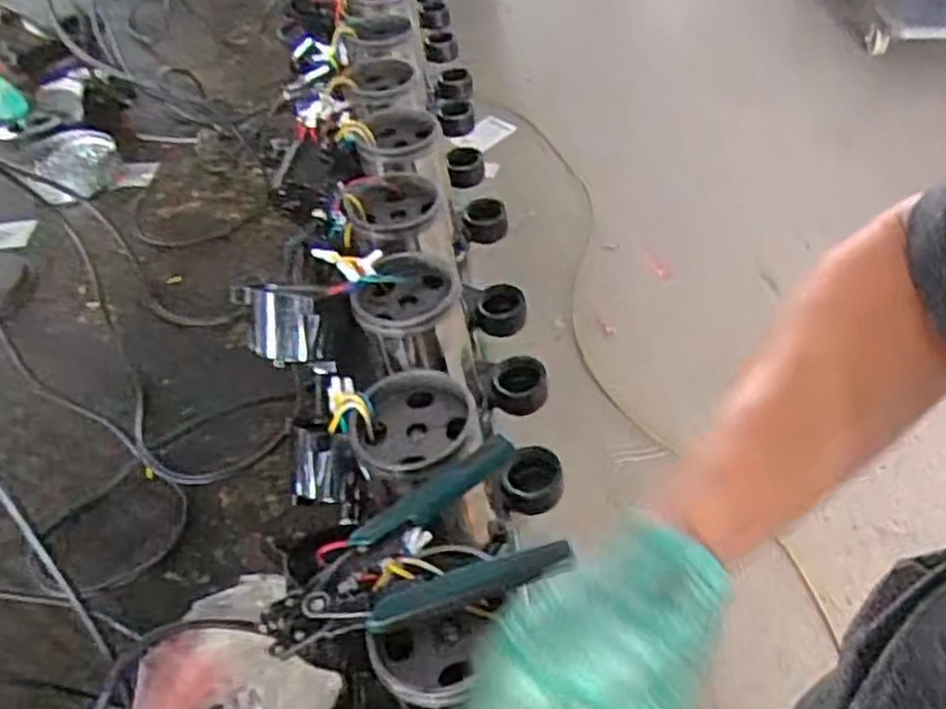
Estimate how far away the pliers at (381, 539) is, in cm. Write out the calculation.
Edge pixels: (265, 613), (516, 458)
Physical size across the line of sight ≈ 18.0 cm
Size in pixels = √((516 − 265)² + (613 − 458)²) = 295 px
Focal length ≈ 770 px
Distance = focal length × physical size ÷ size in pixels = 770 × 18.0 ÷ 295 = 47.0 cm
